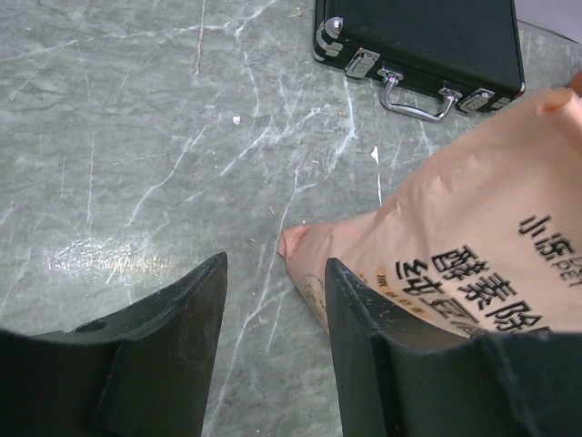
Find the distance between point (124, 314) and the camera. (Unit: inches) Number only.

3.3

Roughly how far is point (440, 320) from point (487, 248) in the actual scene? (Unit: inches) Number only.

2.3

Looking at this photo, what's the depth of point (487, 248)? (Unit: inches) Number only.

7.5

Order point (366, 397) and point (186, 209) by distance to the camera: which is closest?

point (366, 397)

Looking at this photo, what's the depth of point (565, 247)? (Unit: inches) Number only.

6.6

